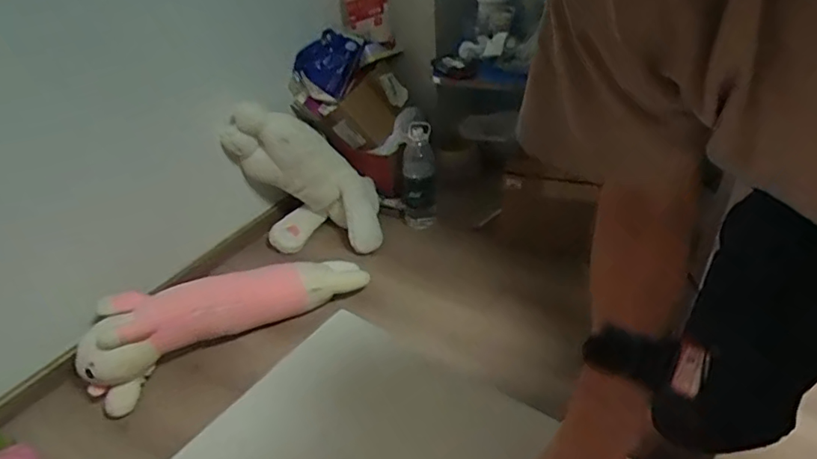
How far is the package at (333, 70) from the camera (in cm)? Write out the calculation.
Opposite edges: (348, 35), (313, 98)
Real size ≈ 23.0 cm
Size in pixels = √((348 - 313)² + (98 - 35)²) = 72 px
Focal length ≈ 540 px
Depth = focal length × real size / size in pixels = 540 × 23.0 / 72 = 172.5 cm
